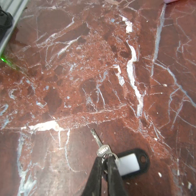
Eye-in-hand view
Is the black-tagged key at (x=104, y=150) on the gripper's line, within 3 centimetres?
yes
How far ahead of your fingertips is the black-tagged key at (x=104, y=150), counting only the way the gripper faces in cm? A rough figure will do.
2 centimetres
